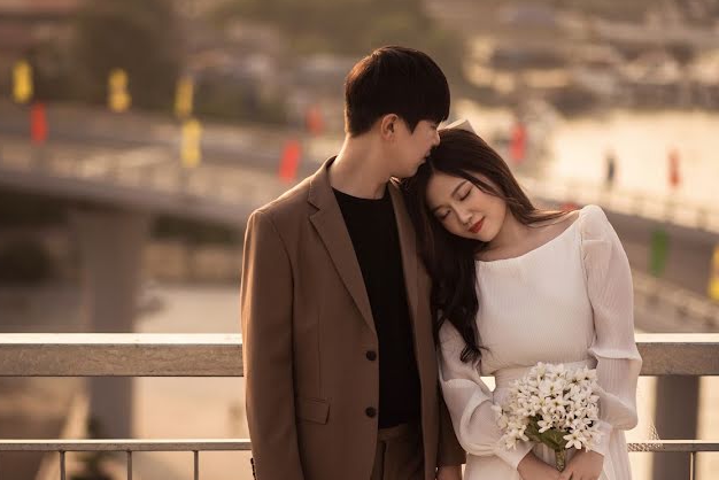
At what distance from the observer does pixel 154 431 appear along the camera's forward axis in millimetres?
32923

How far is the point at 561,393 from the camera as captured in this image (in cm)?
330

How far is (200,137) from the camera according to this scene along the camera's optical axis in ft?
151

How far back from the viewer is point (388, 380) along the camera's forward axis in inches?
134

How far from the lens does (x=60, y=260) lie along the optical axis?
189 feet

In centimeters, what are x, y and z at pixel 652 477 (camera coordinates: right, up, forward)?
(140, -113, 630)

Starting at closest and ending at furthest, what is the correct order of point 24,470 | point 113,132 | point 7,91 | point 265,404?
1. point 265,404
2. point 24,470
3. point 113,132
4. point 7,91

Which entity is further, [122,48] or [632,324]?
[122,48]

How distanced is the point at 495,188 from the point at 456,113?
250 ft

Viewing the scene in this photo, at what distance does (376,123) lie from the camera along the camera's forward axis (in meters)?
3.32

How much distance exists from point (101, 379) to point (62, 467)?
27845mm

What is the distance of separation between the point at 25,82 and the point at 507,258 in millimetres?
46125

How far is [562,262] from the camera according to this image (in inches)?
136

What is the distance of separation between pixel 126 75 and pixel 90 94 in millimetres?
2827

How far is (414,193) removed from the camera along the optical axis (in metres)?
3.47

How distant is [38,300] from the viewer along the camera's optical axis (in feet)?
168

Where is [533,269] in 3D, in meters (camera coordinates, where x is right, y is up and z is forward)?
(0.46, -0.08, 3.48)

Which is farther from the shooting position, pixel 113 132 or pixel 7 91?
pixel 7 91

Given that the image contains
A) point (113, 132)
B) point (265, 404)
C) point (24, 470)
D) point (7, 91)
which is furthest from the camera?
point (7, 91)

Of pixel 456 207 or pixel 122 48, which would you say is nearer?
pixel 456 207

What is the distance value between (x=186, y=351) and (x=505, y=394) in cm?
95

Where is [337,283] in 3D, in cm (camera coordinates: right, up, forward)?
(-6, -11, 331)

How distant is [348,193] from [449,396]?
0.59 meters
